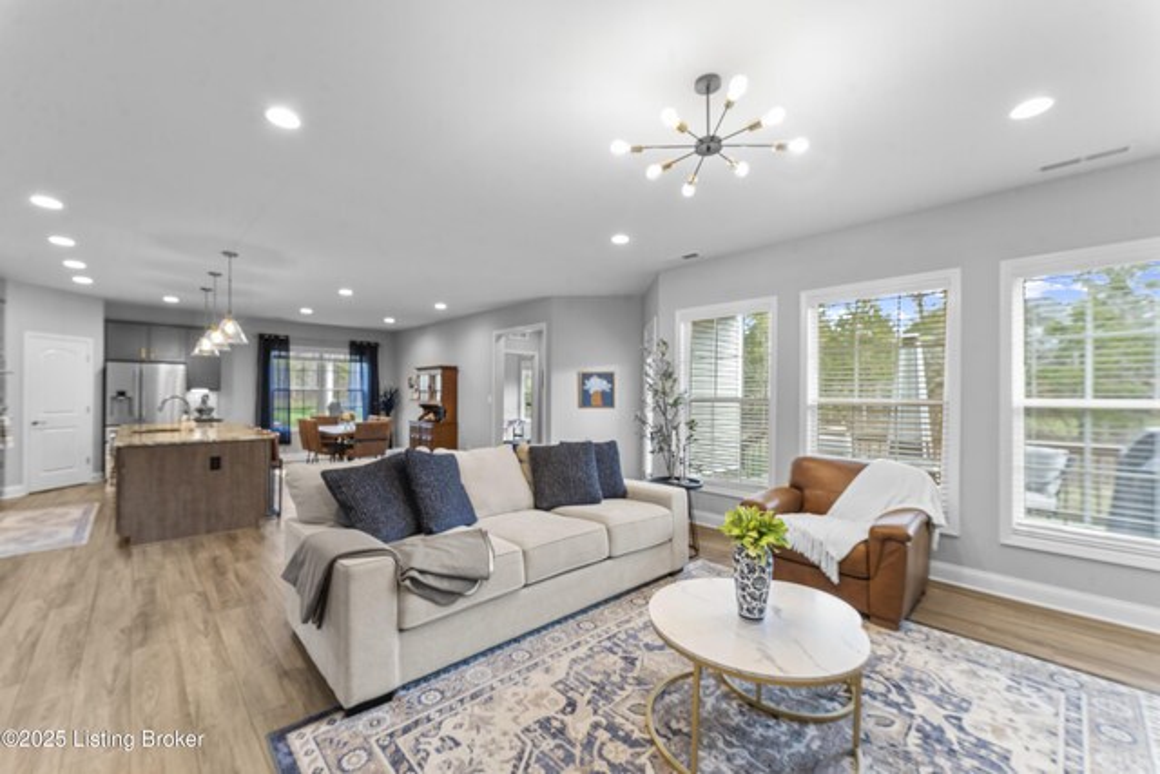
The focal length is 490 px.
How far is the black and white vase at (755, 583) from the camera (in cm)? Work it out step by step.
Edges: (746, 548), (746, 620)
True span ≈ 28.5 cm
Apparent span = 620 − 548 = 72 px
Distance = focal length × true span / apparent span = 490 × 28.5 / 72 = 194.0 cm
